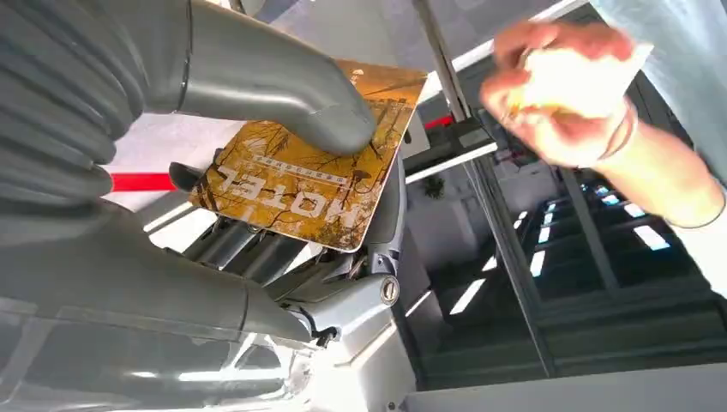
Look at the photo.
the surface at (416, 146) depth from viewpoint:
100.9 centimeters
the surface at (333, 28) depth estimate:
112.5 centimeters
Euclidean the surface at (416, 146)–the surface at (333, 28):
46.1 centimeters
